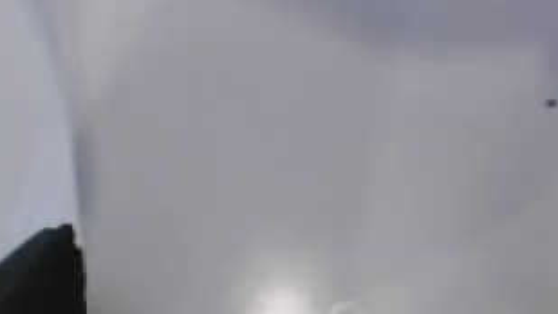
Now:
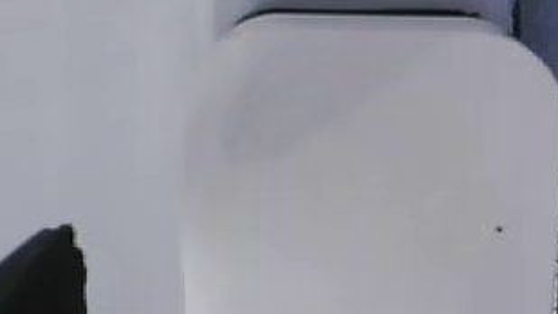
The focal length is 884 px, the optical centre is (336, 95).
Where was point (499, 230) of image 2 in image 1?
[552, 103]
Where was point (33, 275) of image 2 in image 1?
on the gripper
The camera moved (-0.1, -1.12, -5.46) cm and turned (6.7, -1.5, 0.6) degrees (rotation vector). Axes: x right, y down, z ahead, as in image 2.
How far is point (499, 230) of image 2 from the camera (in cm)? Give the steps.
Match in image 1: (552, 103)
Lens distortion: small
Without the rotation = (552, 103) rotated by (-6.7, 1.5, -0.6) degrees = (579, 205)
Disparity in x = 579 − 499 = 80 px
Pixels from centre = 579 − 336 = 243 px
Depth = (focal length × move right − pixels from centre × move ahead) / disparity = (884 × (-0.1) − 243 × (-5.46)) / 80 = (-88.4 − (-1326.78)) / 80 = 1238.38 / 80 = 15.5 cm
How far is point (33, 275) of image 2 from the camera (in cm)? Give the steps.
Match in image 1: it moves with the camera, so can't triangulate
Depth ≈ 10.1 cm
